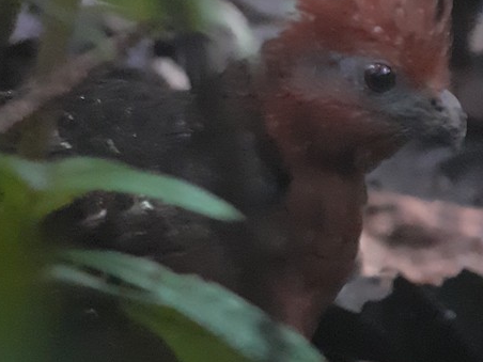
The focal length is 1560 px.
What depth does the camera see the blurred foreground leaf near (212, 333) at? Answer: 48.6 cm
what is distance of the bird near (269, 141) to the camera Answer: 54.2 cm
